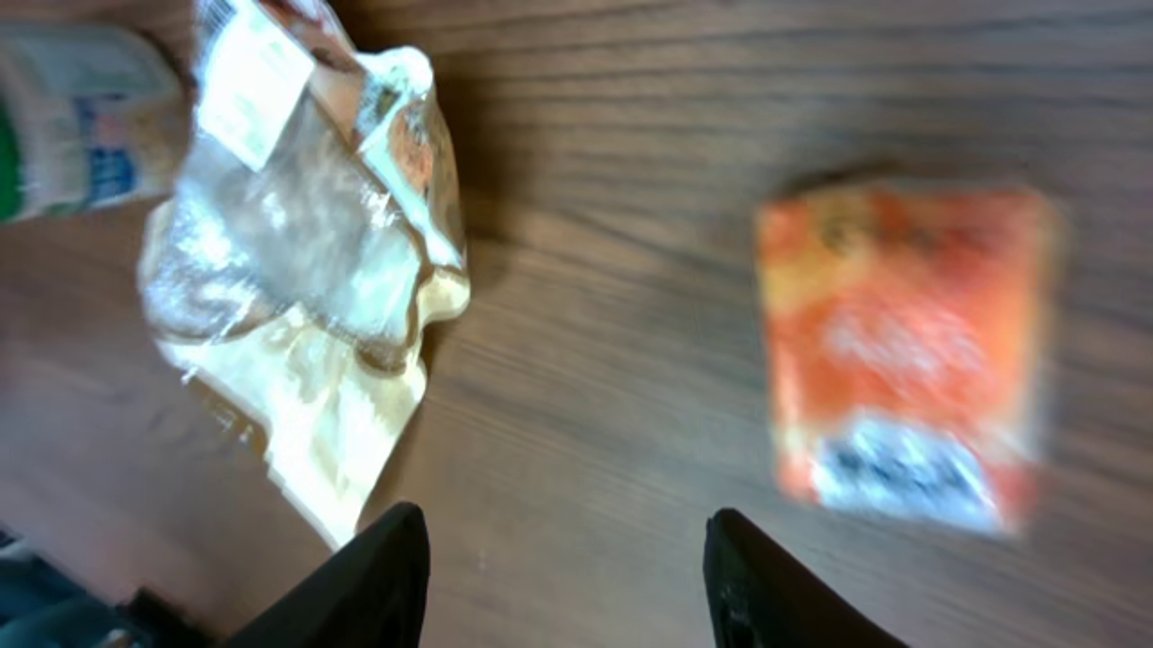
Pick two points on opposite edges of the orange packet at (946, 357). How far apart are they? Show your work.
Actual size ≈ 6.3 cm
Endpoints: (770, 351), (1042, 361)
Size in the image = √((1042 - 770)² + (361 - 351)²) = 272 px
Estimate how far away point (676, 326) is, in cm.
17.2
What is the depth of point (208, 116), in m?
0.18
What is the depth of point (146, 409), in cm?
34.7
